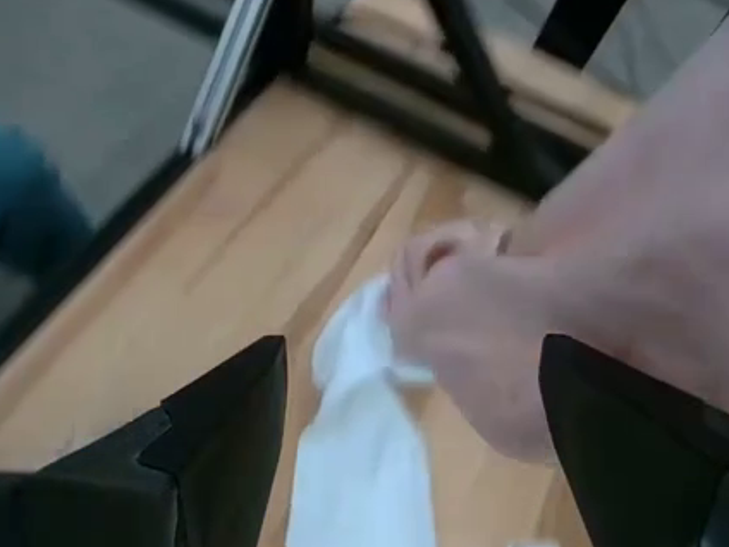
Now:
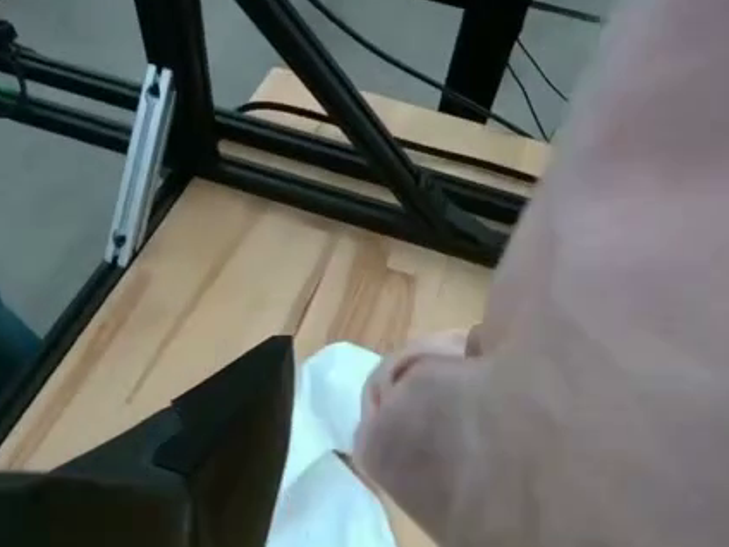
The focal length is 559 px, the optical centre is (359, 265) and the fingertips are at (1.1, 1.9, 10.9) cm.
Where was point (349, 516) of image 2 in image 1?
[388, 435]
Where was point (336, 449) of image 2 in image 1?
[386, 367]
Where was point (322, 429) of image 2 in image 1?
[375, 348]
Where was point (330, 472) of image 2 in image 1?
[376, 390]
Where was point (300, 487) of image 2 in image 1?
[345, 400]
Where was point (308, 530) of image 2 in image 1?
[348, 439]
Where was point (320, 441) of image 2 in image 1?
[372, 359]
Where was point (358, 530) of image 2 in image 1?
[393, 448]
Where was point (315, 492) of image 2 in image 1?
[359, 406]
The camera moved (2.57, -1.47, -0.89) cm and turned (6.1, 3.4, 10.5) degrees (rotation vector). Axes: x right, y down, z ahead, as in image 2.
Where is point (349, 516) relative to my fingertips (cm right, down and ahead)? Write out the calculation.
Same point in image 1: (388, 435)
Lens distortion: small
With the camera's turn undone = (388, 435) rotated by (-6.1, -3.4, -10.5) degrees = (393, 496)
Parallax in x = 393 - 349 = 44 px
Pixels from centre = 393 - 359 = 34 px
Depth = (focal length * move right - pixels from centre * move ahead) / parallax = (559 * 2.57 - 34 * (-0.89)) / 44 = (1436.63 - (-30.26)) / 44 = 1466.89 / 44 = 33.3 cm
Right of the camera = (x - centre x) * depth / focal length = (349 - 359) * 33.3 / 559 = -0.6 cm
Down from the camera = (y - centre y) * depth / focal length = (516 - 265) * 33.3 / 559 = 15.0 cm
Offset = (right, down, depth) - fingertips = (-0.6, 15.0, 33.3) - (1.1, 1.9, 10.9) = (-1.7, 13.1, 22.4) cm
If I closed now, would that point be between the fingertips? no
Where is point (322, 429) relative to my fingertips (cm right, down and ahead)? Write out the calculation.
Same point in image 1: (375, 348)
Lens distortion: small
With the camera's turn undone = (375, 348) rotated by (-6.1, -3.4, -10.5) degrees = (363, 408)
Parallax in x = 363 - 322 = 41 px
Pixels from centre = 363 - 359 = 4 px
Depth = (focal length * move right - pixels from centre * move ahead) / parallax = (559 * 2.57 - 4 * (-0.89)) / 41 = (1436.63 - (-3.56)) / 41 = 1440.19 / 41 = 35.1 cm
Right of the camera = (x - centre x) * depth / focal length = (322 - 359) * 35.1 / 559 = -2.3 cm
Down from the camera = (y - centre y) * depth / focal length = (429 - 265) * 35.1 / 559 = 10.3 cm
Offset = (right, down, depth) - fingertips = (-2.3, 10.3, 35.1) - (1.1, 1.9, 10.9) = (-3.4, 8.4, 24.2) cm
If I closed now, would that point be between the fingertips? no
